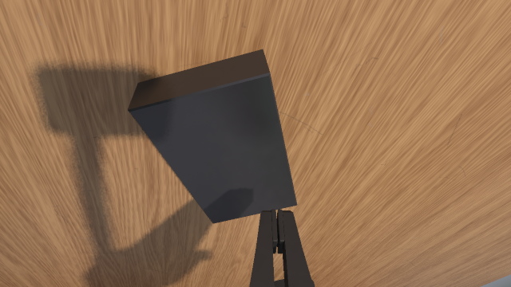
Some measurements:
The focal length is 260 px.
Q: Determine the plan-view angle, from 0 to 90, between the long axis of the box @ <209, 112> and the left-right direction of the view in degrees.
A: Approx. 77 deg.
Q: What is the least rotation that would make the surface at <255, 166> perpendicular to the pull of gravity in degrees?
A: Approx. 0 deg.
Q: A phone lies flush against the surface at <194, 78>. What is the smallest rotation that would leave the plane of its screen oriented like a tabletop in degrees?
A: Approx. 90 deg.
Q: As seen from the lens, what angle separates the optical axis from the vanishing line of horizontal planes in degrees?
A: Approx. 45 deg.
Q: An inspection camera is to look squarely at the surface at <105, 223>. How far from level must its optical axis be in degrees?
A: Approx. 90 deg.
